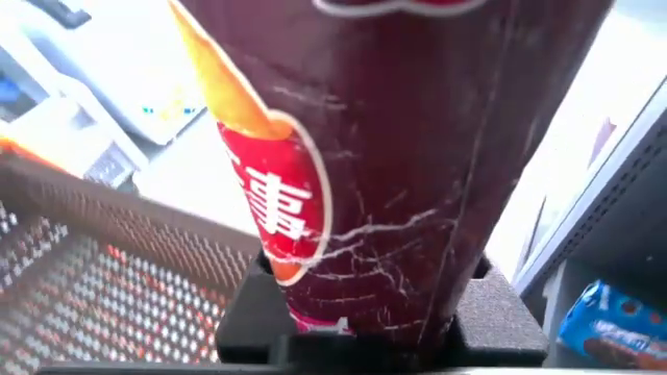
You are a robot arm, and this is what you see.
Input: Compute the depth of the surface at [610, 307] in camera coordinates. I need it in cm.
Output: 46.8 centimetres
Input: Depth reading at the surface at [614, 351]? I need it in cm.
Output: 45.6 centimetres
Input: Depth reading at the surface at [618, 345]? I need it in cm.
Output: 45.2 centimetres
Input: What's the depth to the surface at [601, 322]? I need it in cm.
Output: 46.5 centimetres
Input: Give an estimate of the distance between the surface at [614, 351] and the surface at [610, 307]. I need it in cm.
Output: 5.6 centimetres
